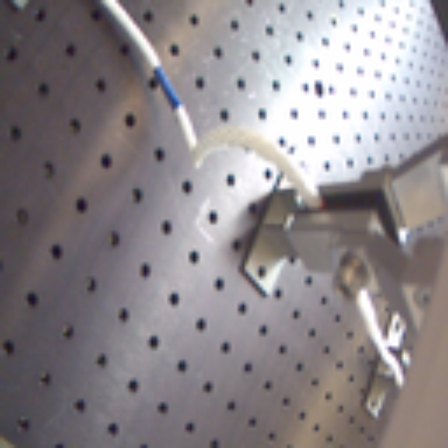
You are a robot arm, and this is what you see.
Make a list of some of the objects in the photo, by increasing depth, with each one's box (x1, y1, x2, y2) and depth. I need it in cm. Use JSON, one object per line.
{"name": "white cable", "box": [102, 0, 161, 70], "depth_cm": 20.6}
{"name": "white cable", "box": [175, 105, 196, 150], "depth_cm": 21.9}
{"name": "metal bracket", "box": [245, 189, 298, 294], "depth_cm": 27.4}
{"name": "metal bracket", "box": [364, 315, 406, 420], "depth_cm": 35.7}

